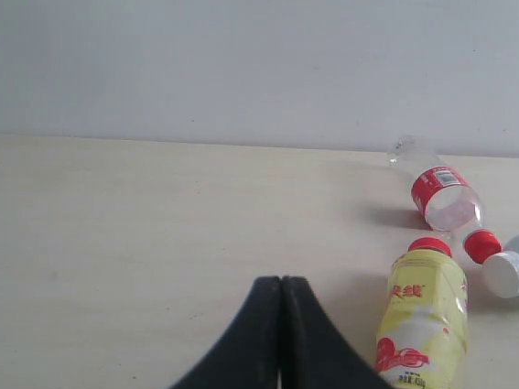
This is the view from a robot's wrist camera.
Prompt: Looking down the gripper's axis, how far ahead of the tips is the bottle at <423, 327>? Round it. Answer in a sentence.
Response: Counting only the direction the gripper points, the bottle at <423, 327> is ahead of the jaw tips by 16 centimetres.

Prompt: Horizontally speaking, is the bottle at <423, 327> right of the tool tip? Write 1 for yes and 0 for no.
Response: 1

